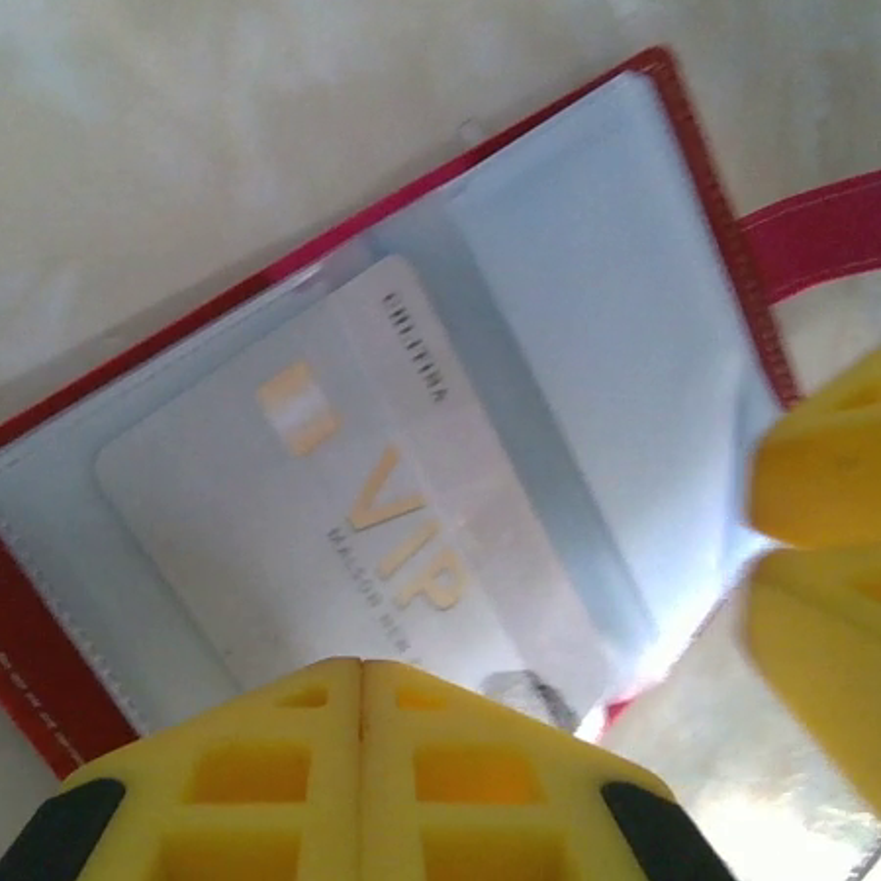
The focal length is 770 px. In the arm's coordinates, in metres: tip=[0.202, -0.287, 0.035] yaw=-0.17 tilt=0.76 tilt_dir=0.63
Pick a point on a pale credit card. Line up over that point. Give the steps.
Pale credit card: at (325, 502)
Going straight down, the gripper lands at: (280, 662)
Gap right in the picture ≈ 0.001 m
Gap up in the picture ≈ 0.024 m
Picture right, in the arm's axes = (cos(yaw), sin(yaw)) = (cos(-0.17), sin(-0.17)) = (0.986, -0.169)
Picture up, in the arm's axes = (-sin(yaw), cos(yaw)) = (0.169, 0.986)
Move = gap right × picture right + gap up × picture up = 0.001 × (0.986, -0.169) + 0.024 × (0.169, 0.986) = (0.005, 0.023) m
New position = tip + move = (0.202, -0.287) + (0.005, 0.023) = (0.207, -0.264) m
Length of the move = √(0.005² + 0.023²) = 0.024 m
Already lined up (within 0.02 m)? 0.024 ≥ 0.02, so no
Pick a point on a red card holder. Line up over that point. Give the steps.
Red card holder: at (18, 623)
Going straight down, the gripper lands at: (280, 662)
Gap right in the picture ≈ -0.036 m
Gap up in the picture ≈ 0.010 m
Picture right, in the arm's axes = (cos(yaw), sin(yaw)) = (cos(-0.17), sin(-0.17)) = (0.986, -0.169)
Picture up, in the arm's axes = (-sin(yaw), cos(yaw)) = (0.169, 0.986)
Move = gap right × picture right + gap up × picture up = -0.036 × (0.986, -0.169) + 0.010 × (0.169, 0.986) = (-0.034, 0.016) m
New position = tip + move = (0.202, -0.287) + (-0.034, 0.016) = (0.168, -0.271) m
Length of the move = √((-0.034)² + 0.016²) = 0.038 m
Already lined up (within 0.02 m)? 0.038 ≥ 0.02, so no
